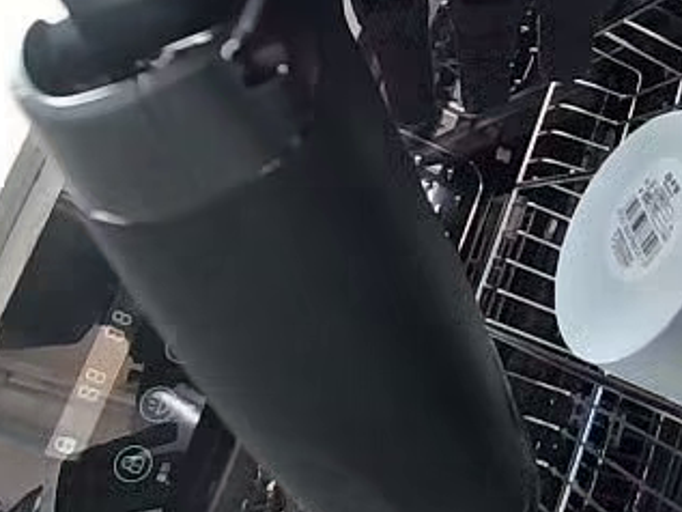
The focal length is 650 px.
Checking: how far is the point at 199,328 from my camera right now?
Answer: 0.068 metres.
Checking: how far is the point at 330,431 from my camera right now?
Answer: 0.078 metres.
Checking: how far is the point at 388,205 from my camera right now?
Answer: 0.065 metres.
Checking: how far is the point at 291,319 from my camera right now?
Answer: 0.067 metres.
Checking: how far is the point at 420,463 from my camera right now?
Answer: 0.084 metres.
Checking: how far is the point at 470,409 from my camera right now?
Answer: 0.082 metres.
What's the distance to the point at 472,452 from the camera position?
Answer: 0.086 metres.
